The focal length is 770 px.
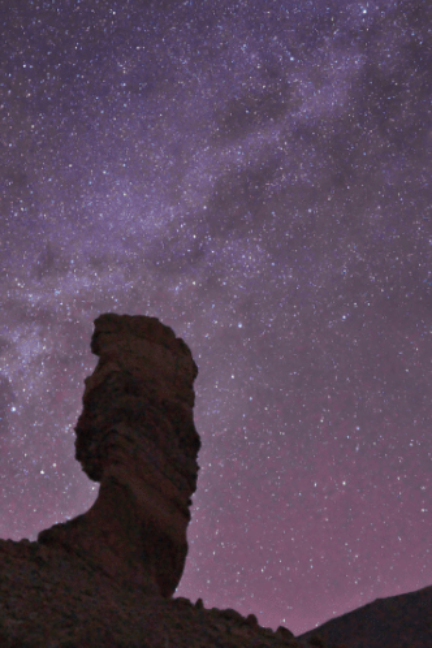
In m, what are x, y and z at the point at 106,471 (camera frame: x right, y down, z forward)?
(-3.27, 4.53, 23.56)

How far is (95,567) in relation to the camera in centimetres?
2093

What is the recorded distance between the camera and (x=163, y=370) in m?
27.6

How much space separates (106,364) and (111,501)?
18.1 feet

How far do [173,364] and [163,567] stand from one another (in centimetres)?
775

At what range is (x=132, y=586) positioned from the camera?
69.6ft

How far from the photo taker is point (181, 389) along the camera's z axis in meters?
27.8

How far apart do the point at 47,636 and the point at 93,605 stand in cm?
288

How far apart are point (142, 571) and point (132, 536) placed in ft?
3.51

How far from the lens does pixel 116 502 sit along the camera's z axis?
2305 centimetres

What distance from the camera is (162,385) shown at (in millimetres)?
27128

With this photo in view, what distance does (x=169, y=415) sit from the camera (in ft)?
87.3

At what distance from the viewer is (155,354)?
27856 millimetres

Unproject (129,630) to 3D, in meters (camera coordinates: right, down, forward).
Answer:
(-1.87, 6.80, 17.13)

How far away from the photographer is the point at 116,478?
23.4m

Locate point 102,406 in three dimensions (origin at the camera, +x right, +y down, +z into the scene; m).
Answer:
(-3.71, 2.81, 25.82)

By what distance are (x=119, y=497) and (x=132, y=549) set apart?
159 centimetres

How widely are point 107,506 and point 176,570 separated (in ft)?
9.55
